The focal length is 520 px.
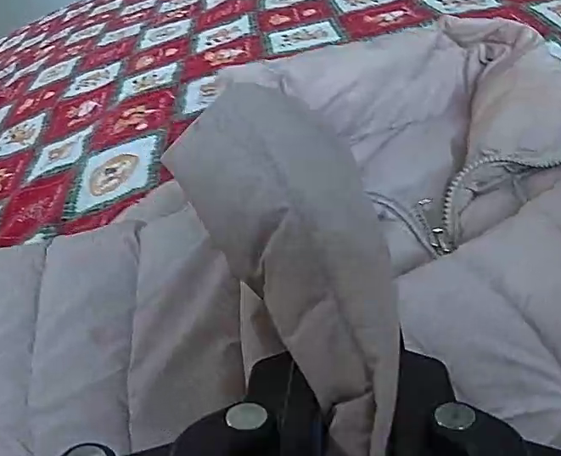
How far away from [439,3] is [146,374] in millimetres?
534

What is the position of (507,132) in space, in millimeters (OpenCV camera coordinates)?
(136, -56, 287)

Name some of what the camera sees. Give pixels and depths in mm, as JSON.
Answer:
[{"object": "red checked quilt", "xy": [253, 19], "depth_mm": 664}]

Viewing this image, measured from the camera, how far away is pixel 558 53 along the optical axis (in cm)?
40.2

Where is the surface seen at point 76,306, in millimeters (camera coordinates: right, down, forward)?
(-105, 42, 252)

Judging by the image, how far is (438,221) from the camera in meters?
0.28

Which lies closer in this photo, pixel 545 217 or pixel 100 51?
pixel 545 217

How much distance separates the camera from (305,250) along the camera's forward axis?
0.320ft

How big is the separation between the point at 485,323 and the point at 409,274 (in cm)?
4.3

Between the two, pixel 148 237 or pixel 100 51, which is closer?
pixel 148 237

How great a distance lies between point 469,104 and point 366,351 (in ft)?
1.01

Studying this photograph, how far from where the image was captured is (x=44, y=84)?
0.73 metres

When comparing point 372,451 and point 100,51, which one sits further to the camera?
point 100,51

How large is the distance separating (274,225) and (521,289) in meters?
0.16

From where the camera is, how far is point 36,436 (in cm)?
20.6

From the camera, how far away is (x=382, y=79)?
1.151 feet

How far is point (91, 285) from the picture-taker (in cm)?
26.2

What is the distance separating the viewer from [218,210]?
0.11 metres
